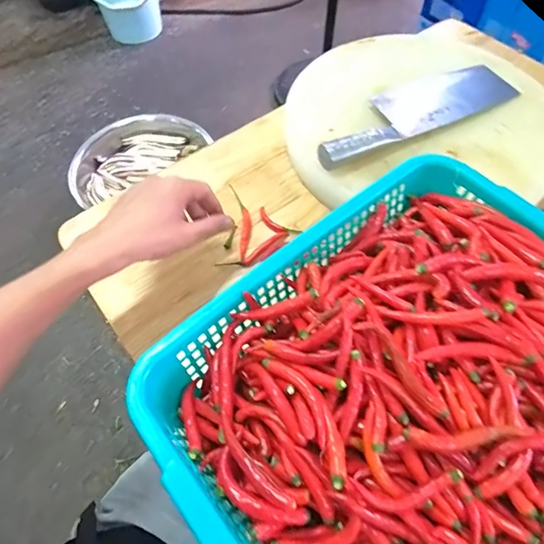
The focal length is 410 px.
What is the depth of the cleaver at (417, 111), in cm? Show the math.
Opposite edges: (317, 157), (510, 84)
True size: about 27.9 cm
Size in pixels = sqrt((510 - 317)^2 + (157 - 84)^2) = 206 px
Distance = focal length * true size / size in pixels = 410 * 27.9 / 206 = 55.5 cm
